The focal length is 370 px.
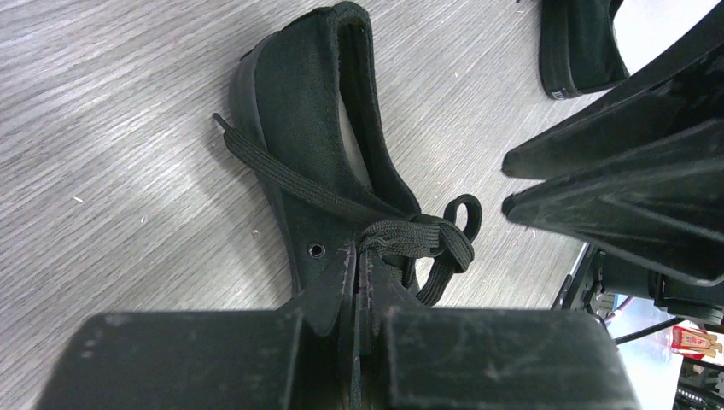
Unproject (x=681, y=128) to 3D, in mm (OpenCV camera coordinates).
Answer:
(132, -32, 150)

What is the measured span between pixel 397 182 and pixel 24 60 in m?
0.16

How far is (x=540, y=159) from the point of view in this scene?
0.17 meters

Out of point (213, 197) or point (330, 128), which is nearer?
point (330, 128)

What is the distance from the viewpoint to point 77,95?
0.15 m

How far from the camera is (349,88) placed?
16.7 centimetres

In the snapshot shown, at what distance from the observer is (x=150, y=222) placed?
0.550 feet

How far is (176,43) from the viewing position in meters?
0.17

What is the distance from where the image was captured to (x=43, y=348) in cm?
14.5

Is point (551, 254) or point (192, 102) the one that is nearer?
point (192, 102)

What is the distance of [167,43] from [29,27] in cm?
4.8

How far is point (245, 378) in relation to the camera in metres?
0.03

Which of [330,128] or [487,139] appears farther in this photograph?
[487,139]

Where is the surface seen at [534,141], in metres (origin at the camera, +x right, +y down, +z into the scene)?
(0.079, -0.029, 0.168)

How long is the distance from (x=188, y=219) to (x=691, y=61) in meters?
0.22

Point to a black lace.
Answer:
(410, 232)

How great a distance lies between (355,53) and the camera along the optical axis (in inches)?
6.14

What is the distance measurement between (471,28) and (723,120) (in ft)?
0.77
